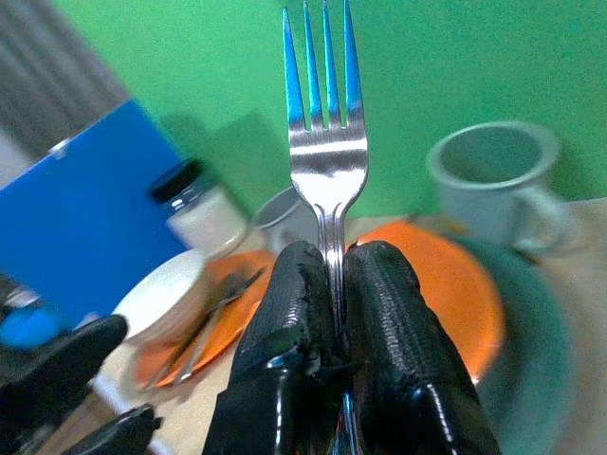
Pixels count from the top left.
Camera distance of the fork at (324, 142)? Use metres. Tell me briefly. The fork at (324, 142) appears at a camera distance of 0.121 m.
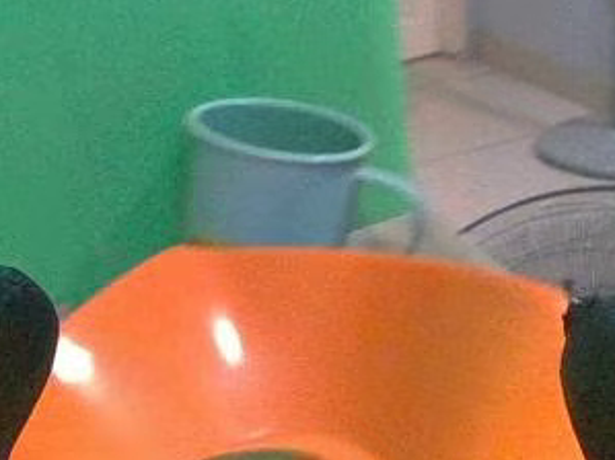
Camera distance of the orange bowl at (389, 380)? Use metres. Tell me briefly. The orange bowl at (389, 380) appears at a camera distance of 0.292 m.
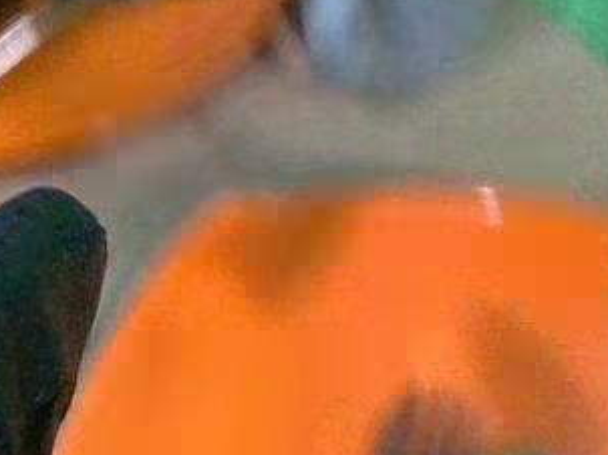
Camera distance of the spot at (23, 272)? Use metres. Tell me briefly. The spot at (23, 272) appears at a camera distance of 0.081 m.
